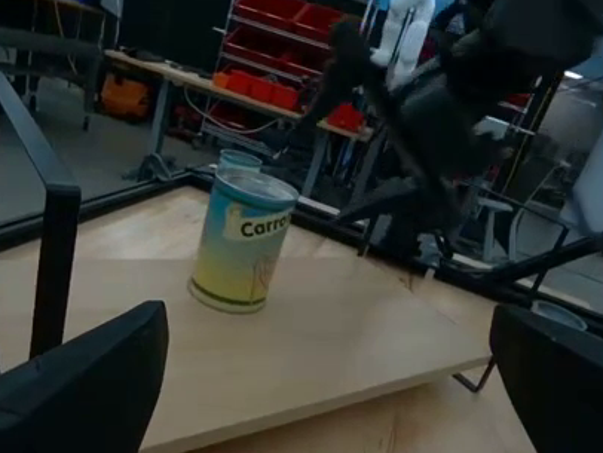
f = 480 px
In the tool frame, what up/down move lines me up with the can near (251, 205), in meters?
down: 0.037 metres

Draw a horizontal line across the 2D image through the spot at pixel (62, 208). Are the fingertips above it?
no

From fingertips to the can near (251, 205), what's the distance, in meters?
0.253 metres

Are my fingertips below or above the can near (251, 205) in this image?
below

